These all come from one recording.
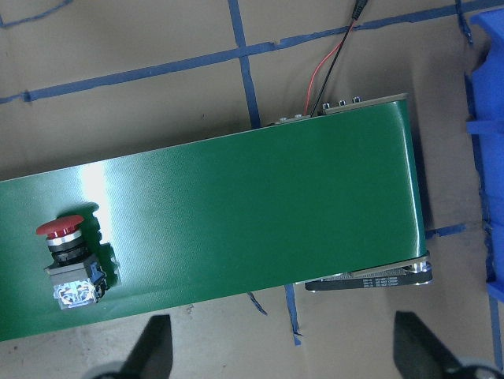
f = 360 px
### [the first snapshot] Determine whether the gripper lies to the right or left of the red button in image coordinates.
right

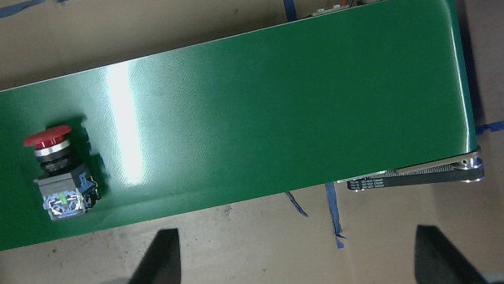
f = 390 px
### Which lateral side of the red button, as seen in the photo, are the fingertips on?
right

